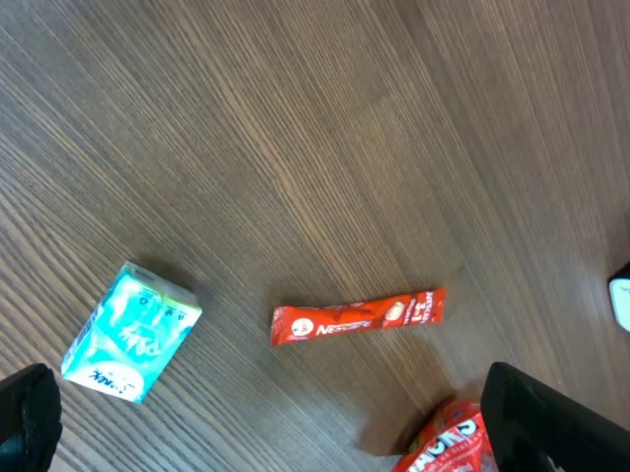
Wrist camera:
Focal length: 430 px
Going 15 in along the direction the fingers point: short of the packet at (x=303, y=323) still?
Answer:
Nope
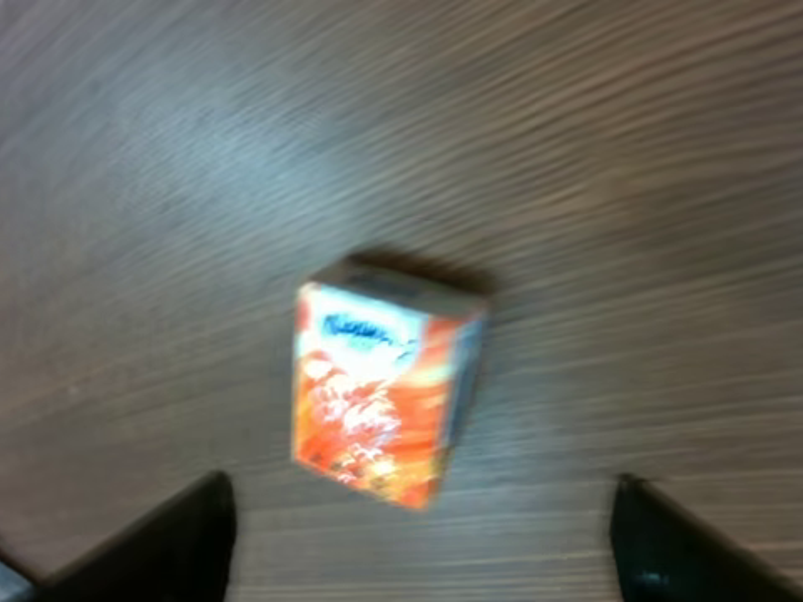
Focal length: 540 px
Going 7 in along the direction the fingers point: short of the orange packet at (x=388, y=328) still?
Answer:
Nope
